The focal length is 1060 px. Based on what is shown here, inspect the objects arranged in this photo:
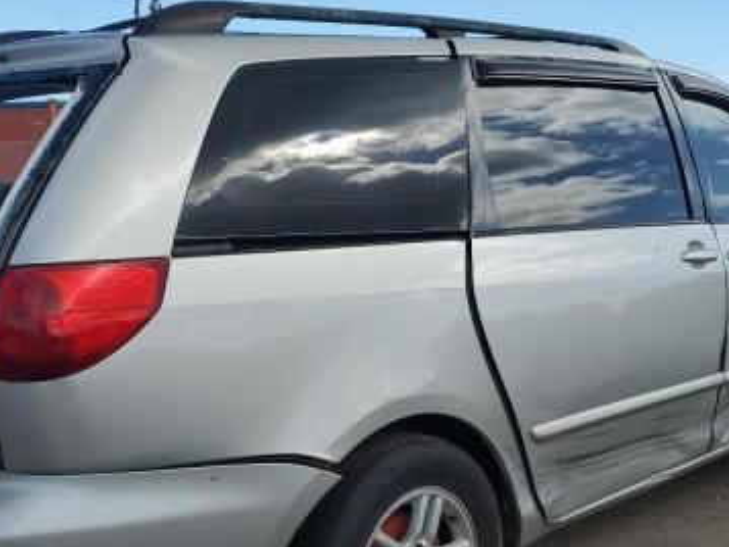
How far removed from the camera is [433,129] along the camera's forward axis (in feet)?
9.72

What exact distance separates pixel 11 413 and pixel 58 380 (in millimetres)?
141

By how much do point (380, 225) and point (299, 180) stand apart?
258 mm

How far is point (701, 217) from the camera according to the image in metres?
3.76

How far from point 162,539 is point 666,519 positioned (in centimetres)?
245

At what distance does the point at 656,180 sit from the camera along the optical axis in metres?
3.66

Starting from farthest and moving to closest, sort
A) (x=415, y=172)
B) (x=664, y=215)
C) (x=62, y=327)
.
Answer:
(x=664, y=215)
(x=415, y=172)
(x=62, y=327)

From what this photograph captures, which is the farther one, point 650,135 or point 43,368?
point 650,135

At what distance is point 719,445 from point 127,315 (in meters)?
2.51

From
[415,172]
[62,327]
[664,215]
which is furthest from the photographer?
[664,215]

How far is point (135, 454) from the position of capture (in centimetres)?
230

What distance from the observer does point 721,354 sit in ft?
12.3

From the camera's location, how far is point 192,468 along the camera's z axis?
92.7 inches

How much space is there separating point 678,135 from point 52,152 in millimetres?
2293

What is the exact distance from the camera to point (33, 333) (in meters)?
2.25

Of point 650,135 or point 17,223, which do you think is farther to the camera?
point 650,135

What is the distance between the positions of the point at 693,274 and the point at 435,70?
1.22 metres

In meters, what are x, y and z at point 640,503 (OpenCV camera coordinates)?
(1.13, 0.94, 4.29)

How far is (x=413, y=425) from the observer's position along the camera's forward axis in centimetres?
276

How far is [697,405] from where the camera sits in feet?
12.1

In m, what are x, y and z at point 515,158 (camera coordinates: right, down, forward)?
(0.45, -0.34, 3.17)

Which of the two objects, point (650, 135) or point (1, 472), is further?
point (650, 135)

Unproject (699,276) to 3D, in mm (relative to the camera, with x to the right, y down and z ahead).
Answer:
(1142, 11, 3611)
